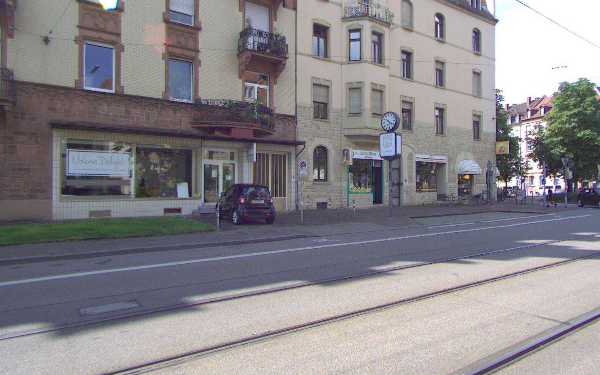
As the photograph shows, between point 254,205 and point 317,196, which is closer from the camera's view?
point 254,205

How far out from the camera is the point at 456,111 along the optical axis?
99.6ft

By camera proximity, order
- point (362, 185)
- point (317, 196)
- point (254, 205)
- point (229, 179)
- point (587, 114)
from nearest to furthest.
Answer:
1. point (254, 205)
2. point (229, 179)
3. point (317, 196)
4. point (362, 185)
5. point (587, 114)

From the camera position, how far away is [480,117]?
107 ft

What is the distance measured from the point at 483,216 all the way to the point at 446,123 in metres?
11.1

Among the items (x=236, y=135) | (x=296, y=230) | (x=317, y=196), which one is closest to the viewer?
(x=296, y=230)

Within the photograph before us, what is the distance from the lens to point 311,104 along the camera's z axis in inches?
862

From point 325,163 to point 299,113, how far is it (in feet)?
11.1

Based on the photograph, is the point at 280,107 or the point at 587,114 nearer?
the point at 280,107

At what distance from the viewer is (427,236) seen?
11.7m

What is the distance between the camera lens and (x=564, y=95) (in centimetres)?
4640

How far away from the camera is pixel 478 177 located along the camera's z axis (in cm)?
3229

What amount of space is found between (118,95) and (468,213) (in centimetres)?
1920

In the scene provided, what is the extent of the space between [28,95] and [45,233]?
7.14 meters

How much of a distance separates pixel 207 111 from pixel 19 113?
741cm

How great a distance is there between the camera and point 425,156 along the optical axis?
2797cm

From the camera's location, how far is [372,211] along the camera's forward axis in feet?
65.5

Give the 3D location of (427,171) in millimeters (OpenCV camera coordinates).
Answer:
(9948, -1171, 30215)

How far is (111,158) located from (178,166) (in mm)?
7281

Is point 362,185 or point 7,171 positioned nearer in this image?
point 7,171

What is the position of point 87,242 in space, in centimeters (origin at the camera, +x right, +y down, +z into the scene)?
(-542, 134, 961)

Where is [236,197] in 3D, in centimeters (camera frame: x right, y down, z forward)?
(-244, 36, 1444)

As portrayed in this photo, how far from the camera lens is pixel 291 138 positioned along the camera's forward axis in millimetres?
20111
